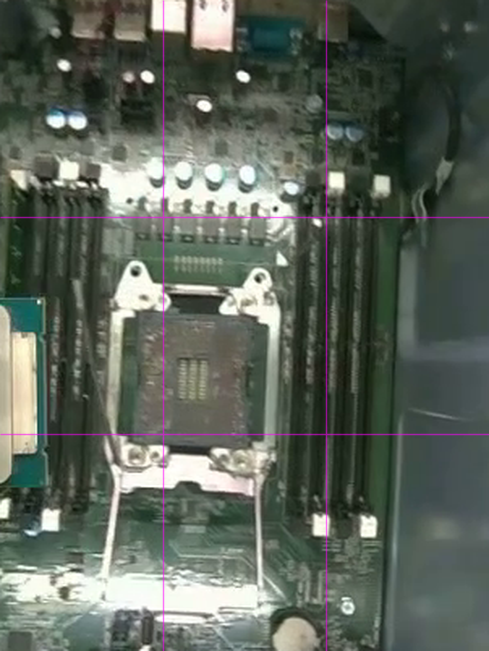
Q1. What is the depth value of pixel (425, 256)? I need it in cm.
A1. 27.5 cm

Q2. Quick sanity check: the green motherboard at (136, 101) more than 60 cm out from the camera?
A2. no

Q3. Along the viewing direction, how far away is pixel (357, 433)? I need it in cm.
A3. 29.2 cm

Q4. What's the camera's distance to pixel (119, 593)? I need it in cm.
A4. 27.8 cm

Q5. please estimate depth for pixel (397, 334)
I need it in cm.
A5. 29.8 cm

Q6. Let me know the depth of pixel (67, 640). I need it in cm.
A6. 27.5 cm

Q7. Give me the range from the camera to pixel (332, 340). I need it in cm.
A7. 29.4 cm

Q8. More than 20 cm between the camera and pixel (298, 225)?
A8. yes

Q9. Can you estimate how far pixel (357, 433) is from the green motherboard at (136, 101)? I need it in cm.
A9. 18.1 cm

